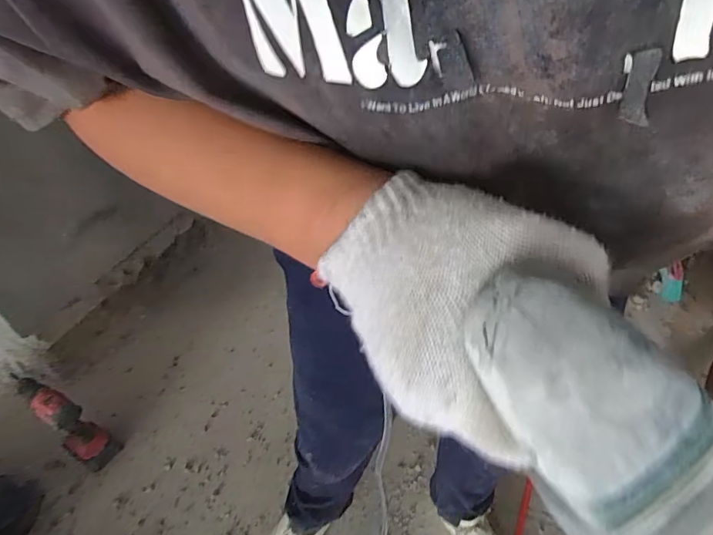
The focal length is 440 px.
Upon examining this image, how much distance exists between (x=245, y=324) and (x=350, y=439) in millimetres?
937

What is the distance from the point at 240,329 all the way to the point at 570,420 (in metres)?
1.415

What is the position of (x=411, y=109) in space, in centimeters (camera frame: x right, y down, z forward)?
(2.1, -5.8, 16.2)

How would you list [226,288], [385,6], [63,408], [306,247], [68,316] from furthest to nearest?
[226,288], [68,316], [63,408], [306,247], [385,6]

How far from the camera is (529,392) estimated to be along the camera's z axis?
0.120 metres

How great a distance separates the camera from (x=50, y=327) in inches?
47.09

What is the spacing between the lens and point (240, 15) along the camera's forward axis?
163mm

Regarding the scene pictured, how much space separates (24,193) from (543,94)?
4.404ft

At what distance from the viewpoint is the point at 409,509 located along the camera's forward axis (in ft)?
3.401

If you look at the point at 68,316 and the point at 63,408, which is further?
the point at 68,316

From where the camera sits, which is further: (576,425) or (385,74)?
(385,74)

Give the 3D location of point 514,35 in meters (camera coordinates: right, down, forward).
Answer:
(0.053, -0.078, 0.145)

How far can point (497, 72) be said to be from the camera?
0.525ft

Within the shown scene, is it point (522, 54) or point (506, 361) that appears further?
point (522, 54)

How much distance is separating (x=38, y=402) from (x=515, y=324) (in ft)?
3.789

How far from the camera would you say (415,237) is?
160 millimetres

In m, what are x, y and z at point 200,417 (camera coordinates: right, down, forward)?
(-0.409, 0.398, 1.233)

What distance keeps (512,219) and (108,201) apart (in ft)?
4.734

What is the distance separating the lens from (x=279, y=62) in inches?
6.74

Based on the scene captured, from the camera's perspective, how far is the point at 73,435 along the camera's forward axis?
112.4 cm

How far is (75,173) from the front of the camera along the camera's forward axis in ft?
4.294

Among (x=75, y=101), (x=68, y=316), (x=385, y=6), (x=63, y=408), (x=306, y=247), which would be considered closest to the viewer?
(x=385, y=6)

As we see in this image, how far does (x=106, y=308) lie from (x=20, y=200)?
1.140 feet
